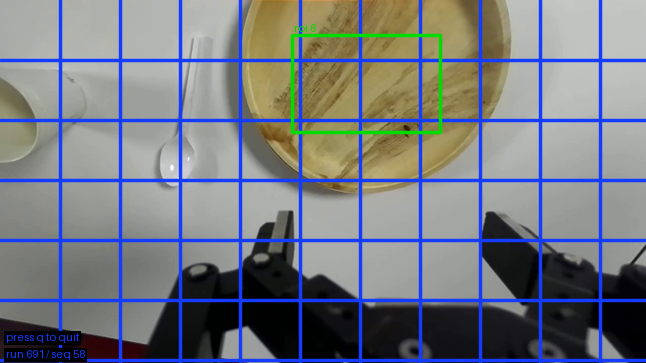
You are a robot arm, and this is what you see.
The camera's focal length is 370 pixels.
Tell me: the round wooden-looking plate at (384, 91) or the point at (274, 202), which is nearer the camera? round wooden-looking plate at (384, 91)
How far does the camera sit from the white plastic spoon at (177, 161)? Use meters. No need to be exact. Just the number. 0.43
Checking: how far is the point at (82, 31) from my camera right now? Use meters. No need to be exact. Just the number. 0.36
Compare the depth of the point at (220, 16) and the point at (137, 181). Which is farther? point at (137, 181)
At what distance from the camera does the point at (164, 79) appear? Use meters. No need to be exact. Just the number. 0.39
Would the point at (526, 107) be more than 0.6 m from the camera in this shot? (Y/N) N
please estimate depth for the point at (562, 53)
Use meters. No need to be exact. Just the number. 0.41
